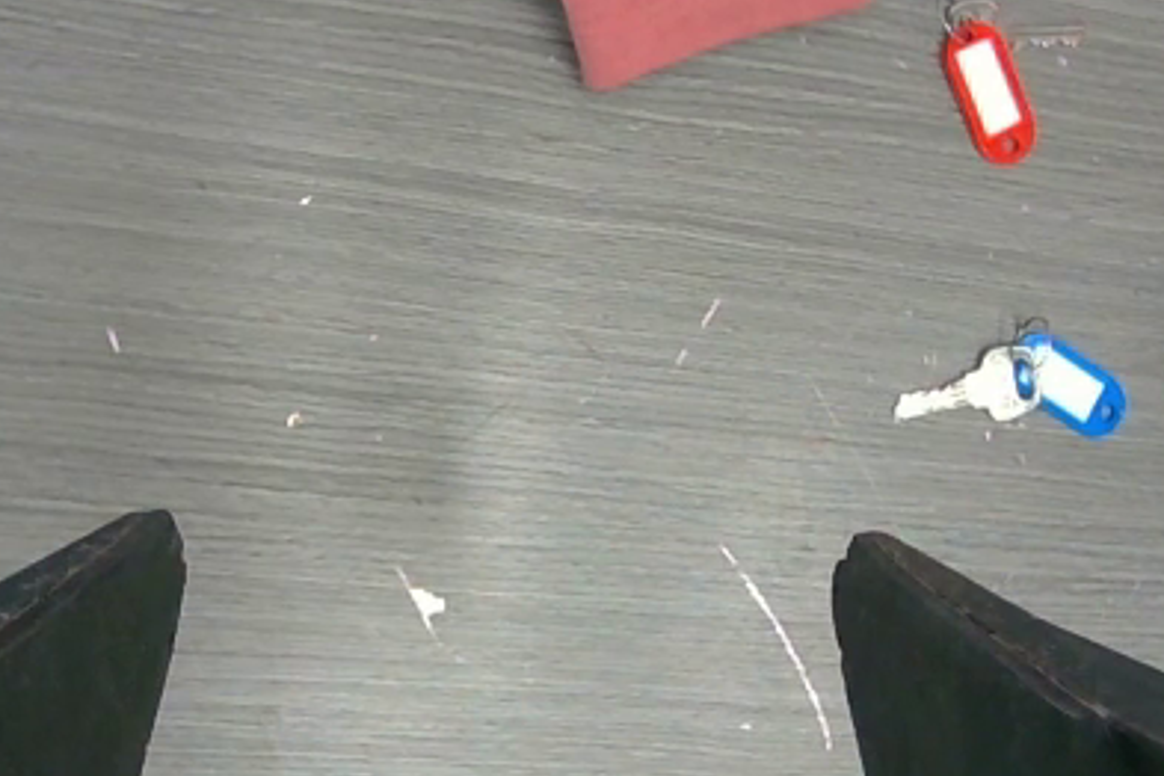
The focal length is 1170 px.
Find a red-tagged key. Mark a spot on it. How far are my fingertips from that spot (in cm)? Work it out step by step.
Where the fingertips would meet: pixel (505, 544), depth ~ 14.9 cm
Red-tagged key: pixel (978, 63), depth ~ 38.4 cm
Ahead = object depth - fingertip depth = 38.4 - 14.9 = 23.5 cm
Right of the fingertips ~ 15.4 cm
Down from the fingertips ~ -13.3 cm
Distance = sqrt(ahead**2 + right**2 + down**2) = sqrt(23.5**2 + 15.4**2 + (-13.3)**2) = 31.1 cm
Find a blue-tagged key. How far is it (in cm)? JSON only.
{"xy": [1085, 392], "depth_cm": 39.6}
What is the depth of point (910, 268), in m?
0.39
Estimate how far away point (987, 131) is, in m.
0.39
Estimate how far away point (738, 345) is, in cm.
37.5
